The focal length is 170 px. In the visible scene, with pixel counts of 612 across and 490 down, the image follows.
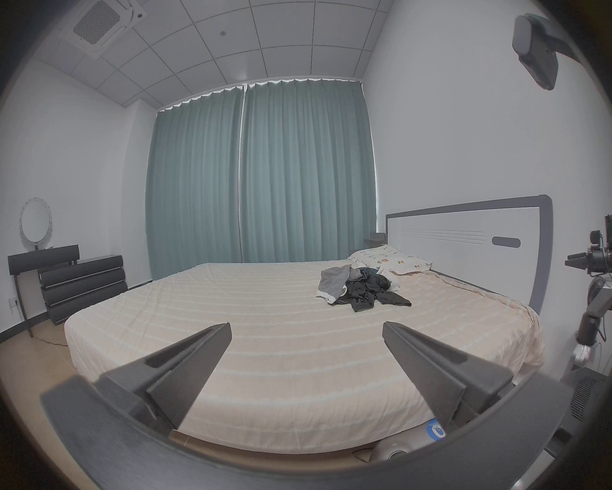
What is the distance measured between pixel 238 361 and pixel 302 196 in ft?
5.980

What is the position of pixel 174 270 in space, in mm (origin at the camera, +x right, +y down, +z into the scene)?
(-1923, 381, 2020)

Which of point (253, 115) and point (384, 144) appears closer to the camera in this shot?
point (384, 144)

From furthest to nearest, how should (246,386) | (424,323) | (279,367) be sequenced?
(424,323) → (279,367) → (246,386)

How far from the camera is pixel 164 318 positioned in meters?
0.514

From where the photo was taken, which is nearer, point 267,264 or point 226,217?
point 267,264

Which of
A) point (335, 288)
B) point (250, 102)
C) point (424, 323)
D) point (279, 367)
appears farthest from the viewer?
point (250, 102)

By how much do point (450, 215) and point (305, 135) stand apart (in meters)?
1.834

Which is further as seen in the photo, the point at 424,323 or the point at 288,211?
the point at 288,211

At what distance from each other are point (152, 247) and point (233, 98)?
2519mm

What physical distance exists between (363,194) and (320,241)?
809mm

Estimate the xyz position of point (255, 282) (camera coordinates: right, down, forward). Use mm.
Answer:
(-325, 243, 1045)

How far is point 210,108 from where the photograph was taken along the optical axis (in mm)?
1782

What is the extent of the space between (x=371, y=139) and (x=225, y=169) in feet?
6.337

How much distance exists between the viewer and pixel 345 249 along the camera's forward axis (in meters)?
2.035

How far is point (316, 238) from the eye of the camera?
2.001 m

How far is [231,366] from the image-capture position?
344 mm

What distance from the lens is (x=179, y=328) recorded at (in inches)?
18.59

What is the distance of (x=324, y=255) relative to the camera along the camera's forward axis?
2026 mm

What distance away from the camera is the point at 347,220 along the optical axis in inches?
78.77

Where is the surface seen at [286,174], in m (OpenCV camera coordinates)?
(-0.228, -0.863, 1.916)

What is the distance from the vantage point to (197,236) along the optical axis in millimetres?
1981

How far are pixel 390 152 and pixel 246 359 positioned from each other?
1960 millimetres
